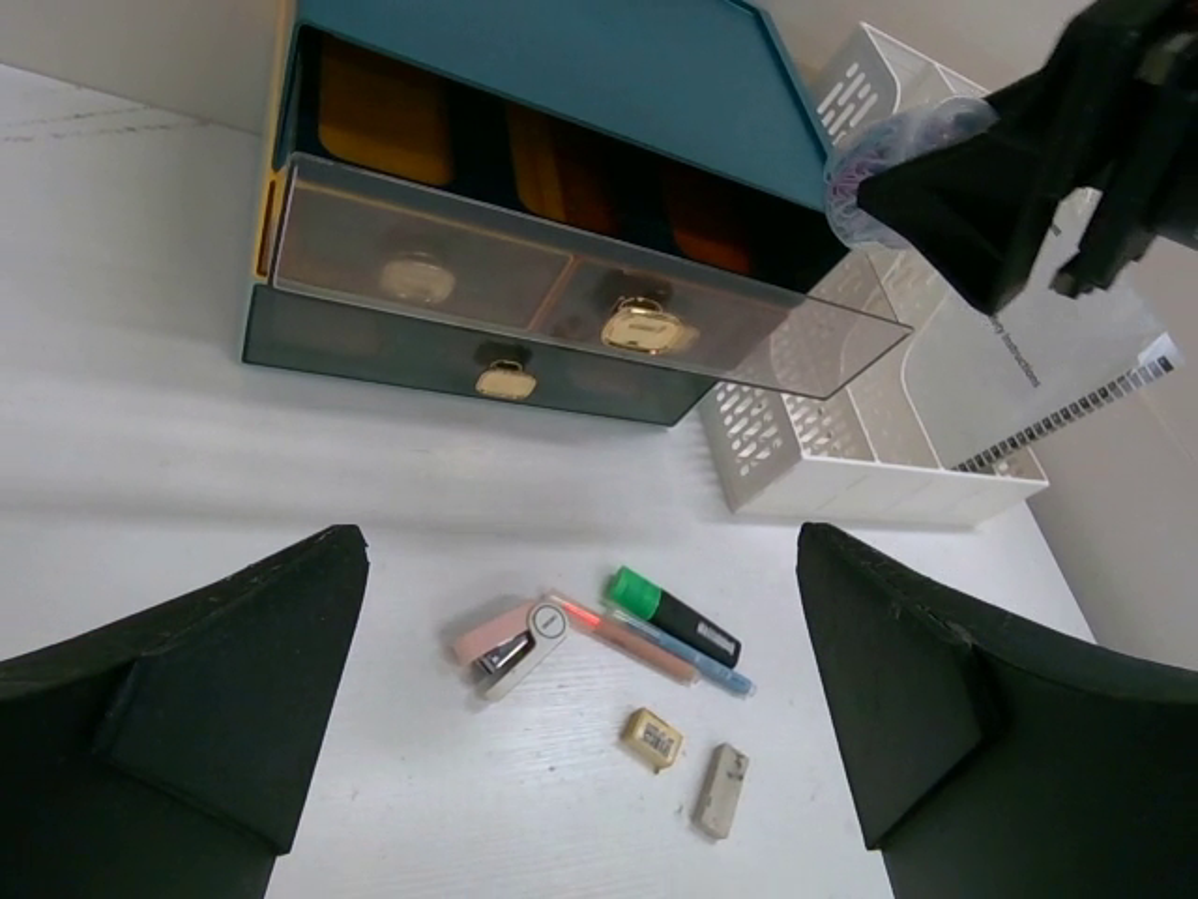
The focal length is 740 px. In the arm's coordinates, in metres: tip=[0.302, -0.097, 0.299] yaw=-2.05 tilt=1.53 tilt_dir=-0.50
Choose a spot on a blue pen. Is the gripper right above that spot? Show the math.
Blue pen: at (721, 675)
Where the gripper would land: (322, 809)
Gap right in the picture: about 0.242 m
Gap up in the picture: about 0.105 m
Picture right, in the arm's axes = (cos(yaw), sin(yaw)) = (cos(-2.05), sin(-2.05)) = (-0.461, -0.887)
Picture up, in the arm's axes = (-sin(yaw), cos(yaw)) = (0.887, -0.461)
Move = gap right * picture right + gap up * picture up = 0.242 * (-0.461, -0.887) + 0.105 * (0.887, -0.461) = (-0.018, -0.263) m
New position = tip + move = (0.302, -0.097) + (-0.018, -0.263) = (0.284, -0.360) m
Length of the move = sqrt((-0.018)^2 + (-0.263)^2) = 0.264 m
Lined up (within 0.02 m)? 0.264 >= 0.02, so no
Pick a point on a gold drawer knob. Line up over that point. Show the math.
Gold drawer knob: at (506, 383)
Where the gripper would land: (322, 809)
Gap right in the picture: about 0.055 m
Gap up in the picture: about 0.261 m
Picture right, in the arm's axes = (cos(yaw), sin(yaw)) = (cos(-2.05), sin(-2.05)) = (-0.461, -0.887)
Picture up, in the arm's axes = (-sin(yaw), cos(yaw)) = (0.887, -0.461)
Move = gap right * picture right + gap up * picture up = 0.055 * (-0.461, -0.887) + 0.261 * (0.887, -0.461) = (0.206, -0.169) m
New position = tip + move = (0.302, -0.097) + (0.206, -0.169) = (0.508, -0.266) m
Length of the move = sqrt(0.206^2 + (-0.169)^2) = 0.266 m
Lined up to begin with (within 0.02 m)? 0.266 >= 0.02, so no
